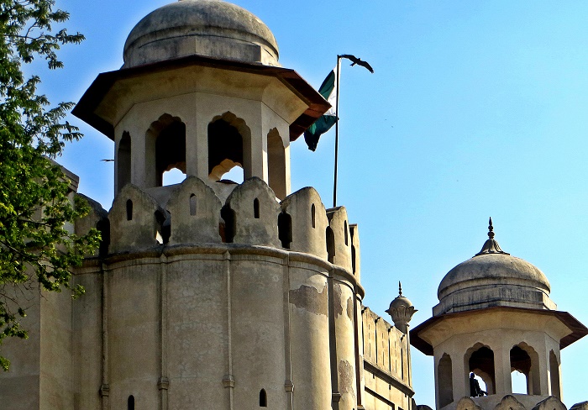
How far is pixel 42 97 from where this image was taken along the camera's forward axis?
26.3 m

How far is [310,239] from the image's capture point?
29.4 meters

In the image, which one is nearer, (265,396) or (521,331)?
(265,396)

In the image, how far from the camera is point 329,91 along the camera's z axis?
3344 cm

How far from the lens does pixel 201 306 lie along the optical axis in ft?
92.5

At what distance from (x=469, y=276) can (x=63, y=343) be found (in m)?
13.8

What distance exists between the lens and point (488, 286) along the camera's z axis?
3969cm

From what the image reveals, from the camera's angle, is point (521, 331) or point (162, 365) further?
point (521, 331)

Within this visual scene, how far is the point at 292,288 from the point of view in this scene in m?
28.8

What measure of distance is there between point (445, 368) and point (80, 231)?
13.5 meters

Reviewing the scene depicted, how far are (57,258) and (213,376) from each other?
3.06 m

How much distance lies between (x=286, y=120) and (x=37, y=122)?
19.7 feet

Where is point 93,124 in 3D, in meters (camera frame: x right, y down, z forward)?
(-3.26, -1.31, 31.39)

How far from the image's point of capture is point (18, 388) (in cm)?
2728

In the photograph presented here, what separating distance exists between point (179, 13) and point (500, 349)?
12.2 meters

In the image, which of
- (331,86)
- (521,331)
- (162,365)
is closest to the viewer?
(162,365)

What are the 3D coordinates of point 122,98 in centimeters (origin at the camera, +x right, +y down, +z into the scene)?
(-273, -169, 3056)

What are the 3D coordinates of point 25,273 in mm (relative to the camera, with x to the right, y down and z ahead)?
(-3864, 986, 27734)

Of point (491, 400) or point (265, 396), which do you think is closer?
point (265, 396)

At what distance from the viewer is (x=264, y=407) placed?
2792 centimetres

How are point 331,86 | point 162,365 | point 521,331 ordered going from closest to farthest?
point 162,365 < point 331,86 < point 521,331

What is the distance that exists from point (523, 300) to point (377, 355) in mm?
7196

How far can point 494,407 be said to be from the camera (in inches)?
1506
